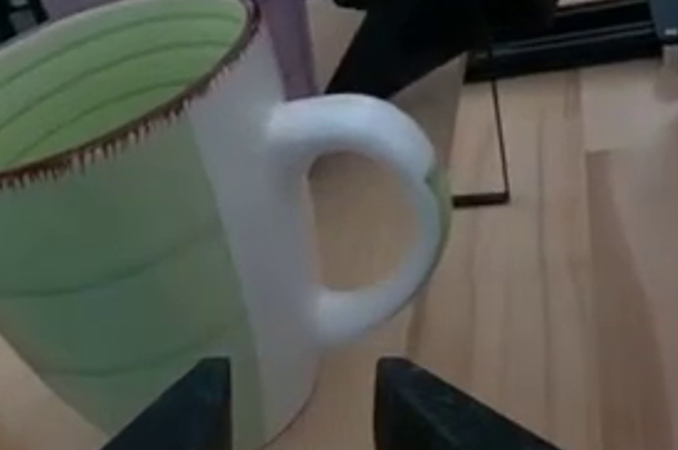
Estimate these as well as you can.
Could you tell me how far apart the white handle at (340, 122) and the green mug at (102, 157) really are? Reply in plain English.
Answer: The actual distance between the white handle at (340, 122) and the green mug at (102, 157) is close to 49 mm.
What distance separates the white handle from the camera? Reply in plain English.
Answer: Relative to the camera, the white handle sits at a depth of 162 mm.
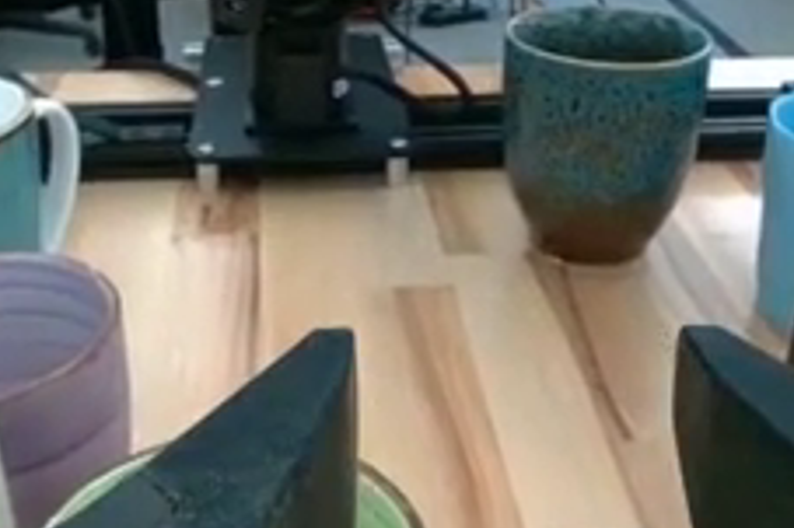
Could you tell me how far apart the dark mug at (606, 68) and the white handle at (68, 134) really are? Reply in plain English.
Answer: The actual distance between the dark mug at (606, 68) and the white handle at (68, 134) is close to 240 mm.
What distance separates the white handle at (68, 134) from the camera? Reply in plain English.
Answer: Relative to the camera, the white handle at (68, 134) sits at a depth of 498 mm.
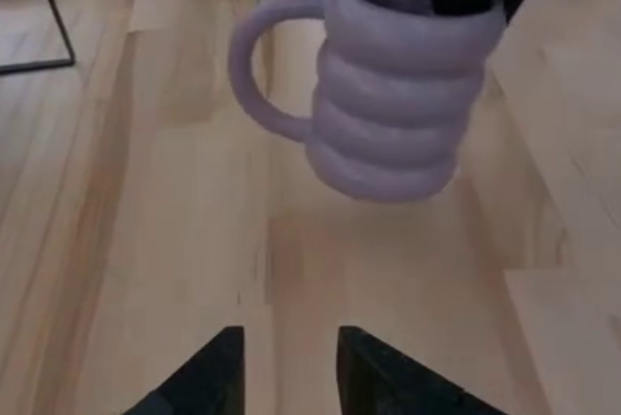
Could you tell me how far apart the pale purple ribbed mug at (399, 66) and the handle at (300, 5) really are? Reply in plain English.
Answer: The actual distance between the pale purple ribbed mug at (399, 66) and the handle at (300, 5) is close to 58 mm.
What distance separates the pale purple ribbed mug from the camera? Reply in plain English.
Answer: Relative to the camera, the pale purple ribbed mug sits at a depth of 227 mm.
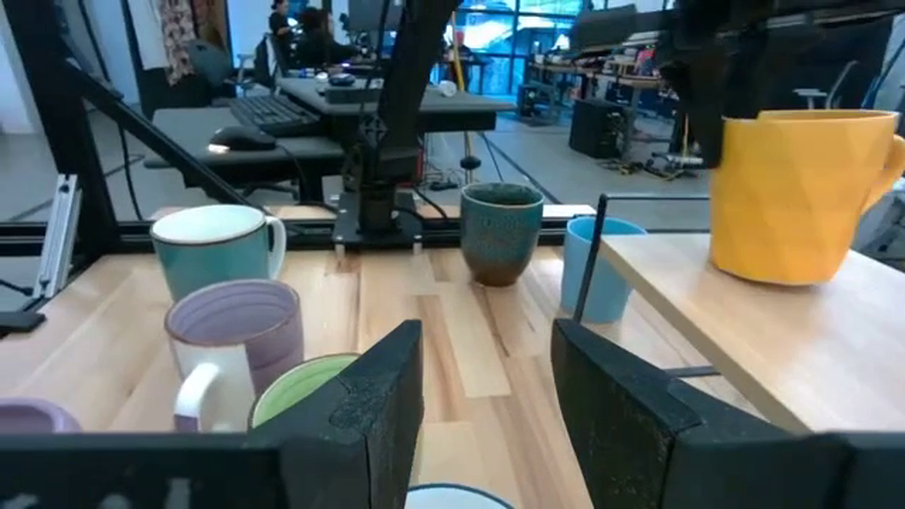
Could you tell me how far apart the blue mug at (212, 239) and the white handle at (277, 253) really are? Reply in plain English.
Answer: The actual distance between the blue mug at (212, 239) and the white handle at (277, 253) is close to 104 mm.
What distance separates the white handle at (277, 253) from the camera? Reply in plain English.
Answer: Relative to the camera, the white handle at (277, 253) sits at a depth of 480 mm.
